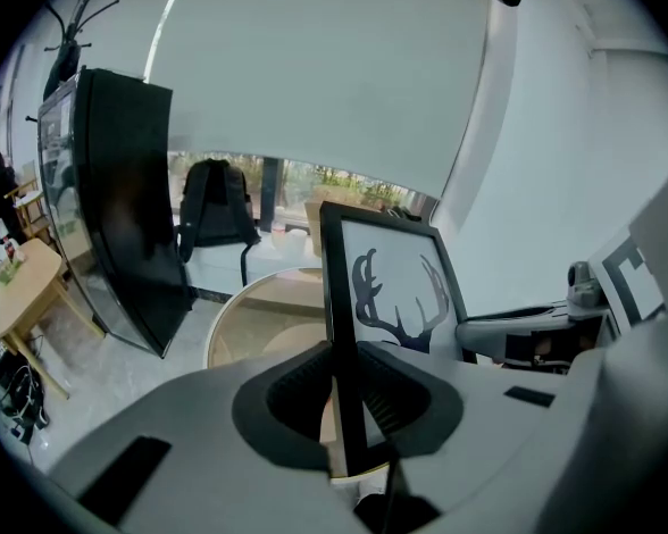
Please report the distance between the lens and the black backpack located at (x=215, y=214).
Approximately 0.645 metres
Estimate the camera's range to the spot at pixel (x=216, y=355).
Approximately 0.323 metres
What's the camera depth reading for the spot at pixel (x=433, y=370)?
Approximately 0.064 metres
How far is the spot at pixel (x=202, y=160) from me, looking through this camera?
Approximately 0.581 metres
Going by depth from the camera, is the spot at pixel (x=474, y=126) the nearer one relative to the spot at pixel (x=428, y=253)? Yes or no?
No
